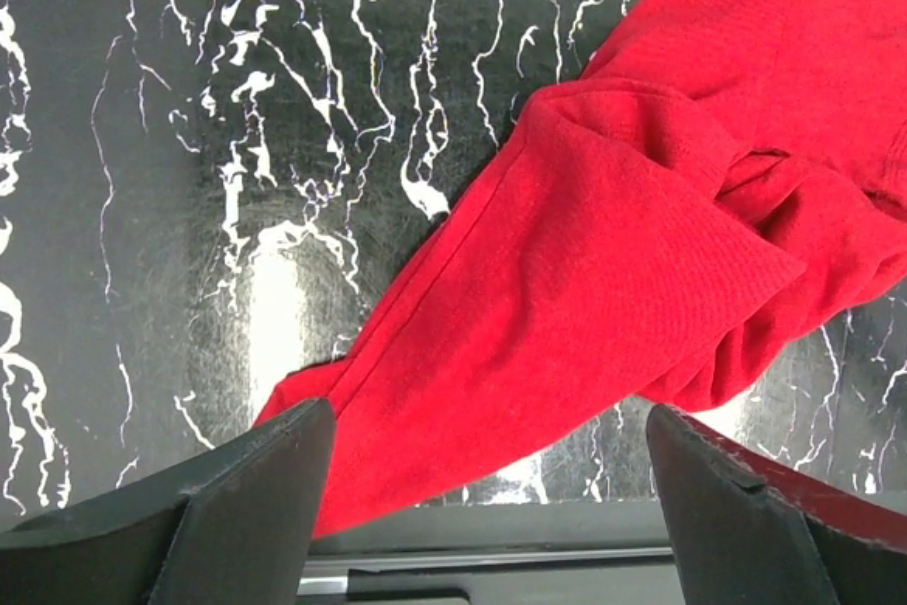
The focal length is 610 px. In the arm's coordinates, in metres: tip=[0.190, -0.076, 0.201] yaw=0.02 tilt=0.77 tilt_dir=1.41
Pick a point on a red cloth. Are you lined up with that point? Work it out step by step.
Red cloth: pixel (772, 138)
Where the gripper would land if lowered straight down: (437, 337)
Gap right in the image ≈ 0.180 m
Gap up in the image ≈ 0.109 m
Image right, in the arm's axes = (cos(yaw), sin(yaw)) = (cos(0.02), sin(0.02)) = (1.000, 0.020)
Image up, in the arm's axes = (-sin(yaw), cos(yaw)) = (-0.020, 1.000)
Move = gap right * image right + gap up * image up = 0.180 * (1.000, 0.020) + 0.109 * (-0.020, 1.000) = (0.178, 0.113) m
Goal = tip + move = (0.190, -0.076) + (0.178, 0.113) = (0.368, 0.037) m
Distance to move = sqrt(0.178^2 + 0.113^2) = 0.211 m
Lined up (within 0.02 m)? 0.211 >= 0.02, so no
